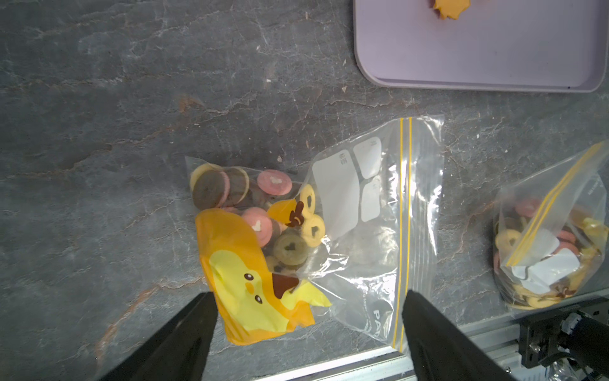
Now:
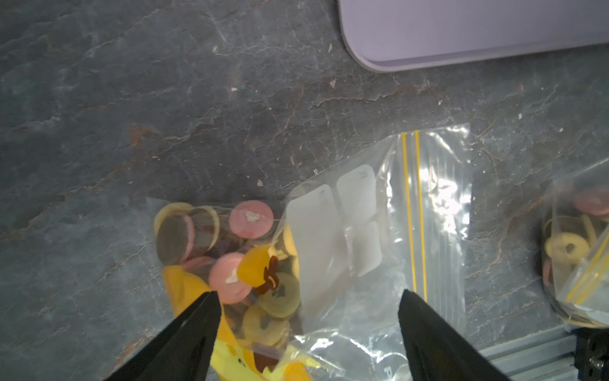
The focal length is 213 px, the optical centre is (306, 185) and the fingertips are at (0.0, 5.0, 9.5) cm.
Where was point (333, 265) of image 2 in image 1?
[346, 210]
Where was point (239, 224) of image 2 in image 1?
[265, 184]
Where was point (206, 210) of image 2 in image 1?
[238, 170]
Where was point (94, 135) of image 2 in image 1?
[149, 98]
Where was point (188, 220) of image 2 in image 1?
[224, 174]
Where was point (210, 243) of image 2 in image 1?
[241, 195]
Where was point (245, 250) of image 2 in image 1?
[266, 206]
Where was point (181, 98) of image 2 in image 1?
[226, 81]
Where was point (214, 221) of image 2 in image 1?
[246, 178]
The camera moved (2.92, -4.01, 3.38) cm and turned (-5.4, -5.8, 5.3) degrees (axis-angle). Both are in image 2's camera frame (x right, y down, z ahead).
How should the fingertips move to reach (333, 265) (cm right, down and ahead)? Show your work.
Match in image 1: (346, 210)
Lens distortion: small
Without the rotation = (346, 210) rotated by (5.4, 5.8, -5.3) degrees = (370, 185)
Disparity in y = 185 - 265 = -80 px
Pixels from centre = 185 - 185 = 0 px
Depth = (focal length * move down - pixels from centre * move ahead) / disparity = (213 * (-4.01) - 0 * 3.38) / (-80) = (-854.13 - 0) / (-80) = -854.13 / (-80) = 10.7 cm
Right of the camera: about 1.3 cm
Down from the camera: about 3.8 cm
From the fingertips = (right, down, depth) - fingertips = (1.3, 3.8, 10.7) - (0.0, 5.0, 9.5) = (1.3, -1.2, 1.2) cm
Between the fingers? no
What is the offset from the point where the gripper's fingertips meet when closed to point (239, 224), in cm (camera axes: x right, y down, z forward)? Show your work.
Match in image 1: (265, 184)
Lens distortion: small
Without the rotation = (265, 184) rotated by (5.4, 5.8, -5.3) degrees = (286, 167)
Disparity in y = 167 - 224 = -57 px
Pixels from centre = 167 - 185 = -18 px
Depth = (focal length * move down - pixels from centre * move ahead) / disparity = (213 * (-4.01) - (-18) * 3.38) / (-57) = (-854.13 - (-60.84)) / (-57) = -793.29 / (-57) = 13.9 cm
Right of the camera = (x - centre x) * depth / focal length = (239 - 306) * 13.9 / 213 = -4.4 cm
Down from the camera = (y - centre y) * depth / focal length = (224 - 185) * 13.9 / 213 = 2.5 cm
From the fingertips = (right, down, depth) - fingertips = (-4.4, 2.5, 13.9) - (0.0, 5.0, 9.5) = (-4.4, -2.5, 4.4) cm
Between the fingers? no
